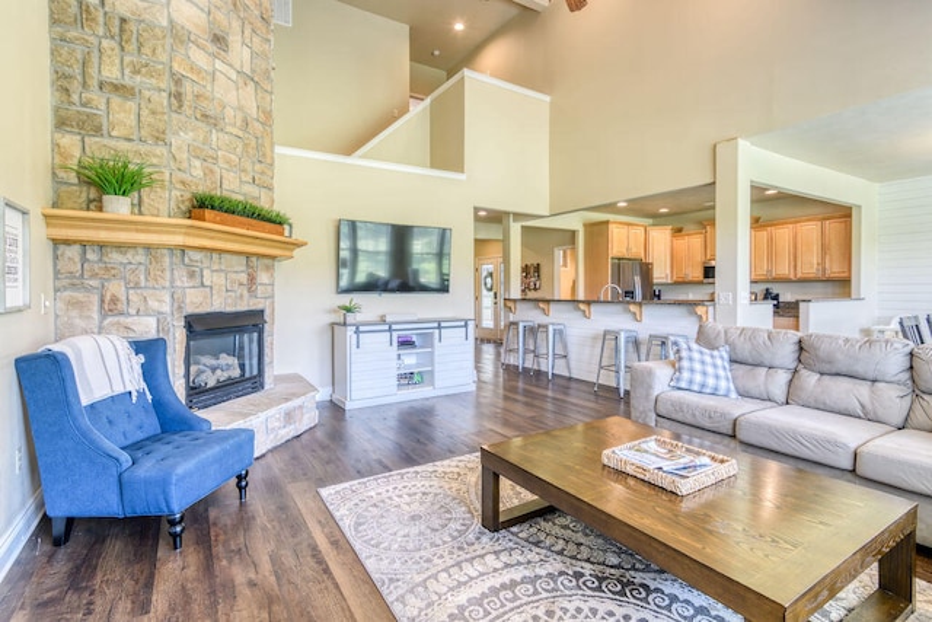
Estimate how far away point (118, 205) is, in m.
2.85
